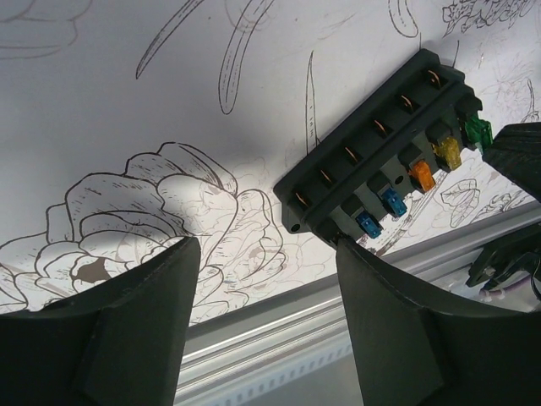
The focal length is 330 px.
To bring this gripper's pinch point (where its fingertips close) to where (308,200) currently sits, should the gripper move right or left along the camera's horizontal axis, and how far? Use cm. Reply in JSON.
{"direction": "right", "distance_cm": 2.4}

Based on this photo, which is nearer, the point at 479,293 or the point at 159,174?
the point at 159,174

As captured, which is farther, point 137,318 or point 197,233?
point 197,233

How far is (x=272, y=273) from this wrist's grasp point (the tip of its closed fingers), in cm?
6.4

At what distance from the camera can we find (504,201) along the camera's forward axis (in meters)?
0.29

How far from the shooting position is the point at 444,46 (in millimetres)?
151

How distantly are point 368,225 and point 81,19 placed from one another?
12.8 cm

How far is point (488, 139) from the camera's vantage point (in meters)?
0.14

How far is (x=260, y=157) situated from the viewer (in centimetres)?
14.7

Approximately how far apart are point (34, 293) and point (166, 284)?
0.257 feet

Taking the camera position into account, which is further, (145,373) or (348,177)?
(348,177)

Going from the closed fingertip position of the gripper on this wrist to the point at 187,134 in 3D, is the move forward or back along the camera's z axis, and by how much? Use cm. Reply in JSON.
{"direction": "back", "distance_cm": 2.5}

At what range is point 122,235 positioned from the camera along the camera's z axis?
0.14m

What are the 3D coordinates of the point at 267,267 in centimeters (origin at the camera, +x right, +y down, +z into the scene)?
(-0.2, 3.9, 20.2)

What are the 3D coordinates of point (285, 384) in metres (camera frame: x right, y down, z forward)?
(0.015, 0.183, 0.334)

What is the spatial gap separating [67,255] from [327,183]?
0.378ft

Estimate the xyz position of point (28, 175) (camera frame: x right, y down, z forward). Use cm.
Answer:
(-8.1, -1.0, 11.0)

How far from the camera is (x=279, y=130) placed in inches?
5.57

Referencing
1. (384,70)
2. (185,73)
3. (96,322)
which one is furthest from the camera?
(384,70)

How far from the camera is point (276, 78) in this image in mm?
126

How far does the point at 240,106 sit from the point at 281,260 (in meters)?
0.11

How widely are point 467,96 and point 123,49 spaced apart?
0.13 m

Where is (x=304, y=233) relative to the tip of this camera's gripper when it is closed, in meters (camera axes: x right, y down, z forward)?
(0.026, -0.001, 0.046)

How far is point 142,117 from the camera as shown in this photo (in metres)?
0.11

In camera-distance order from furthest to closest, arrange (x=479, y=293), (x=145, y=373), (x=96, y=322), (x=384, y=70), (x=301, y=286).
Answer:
(x=479, y=293)
(x=301, y=286)
(x=384, y=70)
(x=145, y=373)
(x=96, y=322)

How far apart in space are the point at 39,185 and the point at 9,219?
0.02m

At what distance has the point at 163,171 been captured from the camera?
0.13 meters
